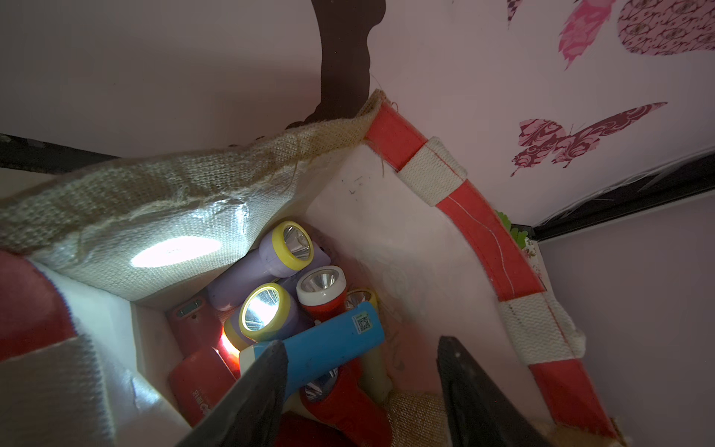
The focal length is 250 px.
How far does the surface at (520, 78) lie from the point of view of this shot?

~27.6 cm

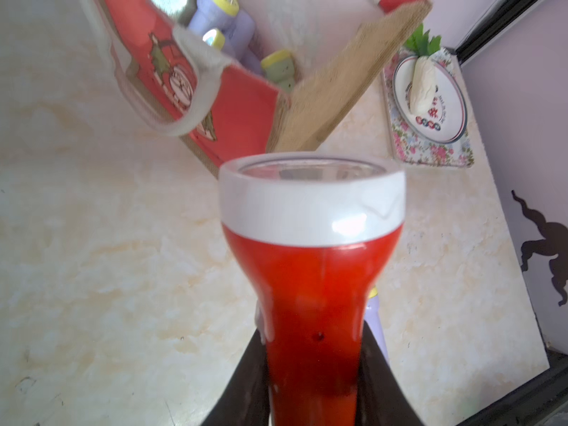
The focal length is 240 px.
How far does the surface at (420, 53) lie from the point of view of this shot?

~48.6 cm

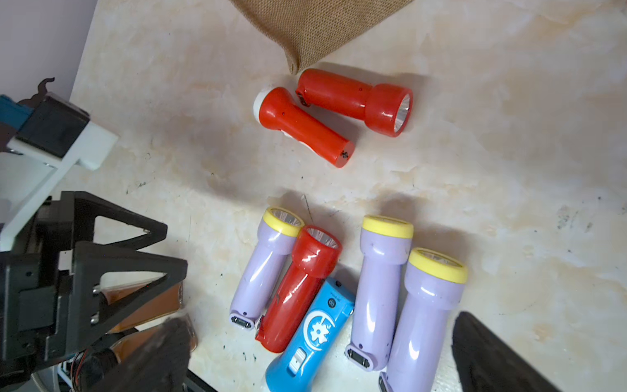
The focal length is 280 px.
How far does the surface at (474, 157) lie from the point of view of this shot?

~25.4 cm

